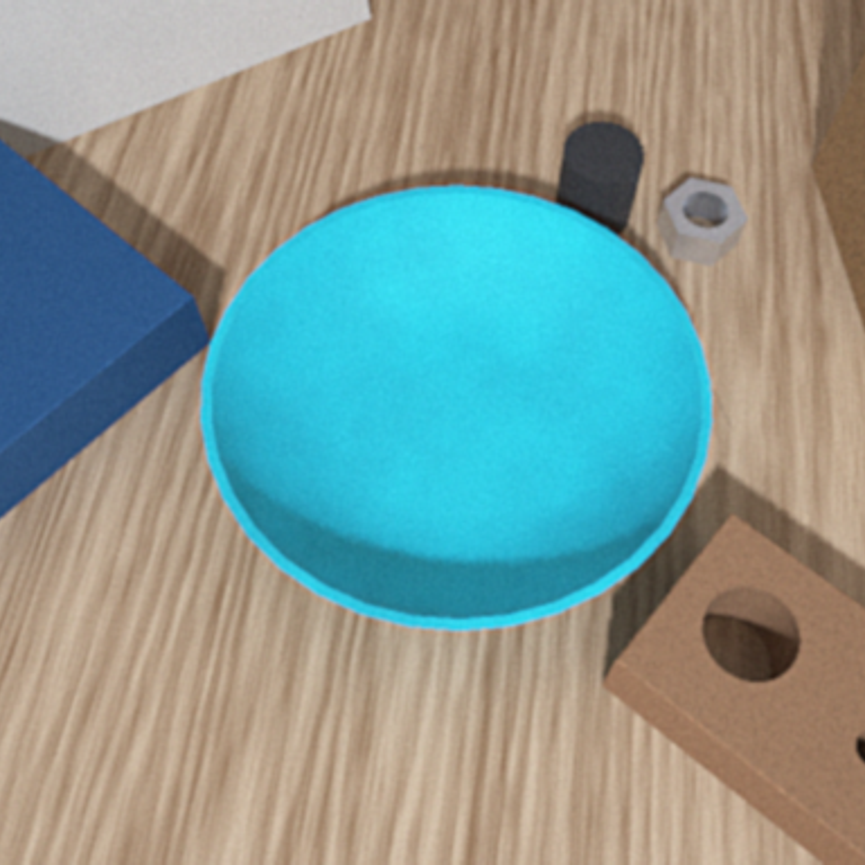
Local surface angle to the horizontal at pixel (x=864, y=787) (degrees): 0
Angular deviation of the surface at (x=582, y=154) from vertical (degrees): 90
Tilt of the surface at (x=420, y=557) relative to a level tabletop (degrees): 25
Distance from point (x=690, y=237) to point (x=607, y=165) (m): 0.04
